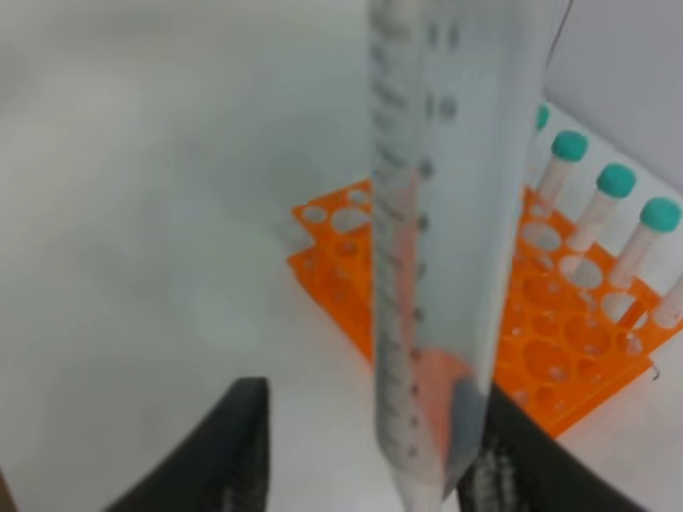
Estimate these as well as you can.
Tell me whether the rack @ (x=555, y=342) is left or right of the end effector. Right.
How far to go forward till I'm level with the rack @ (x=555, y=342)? 253 millimeters.
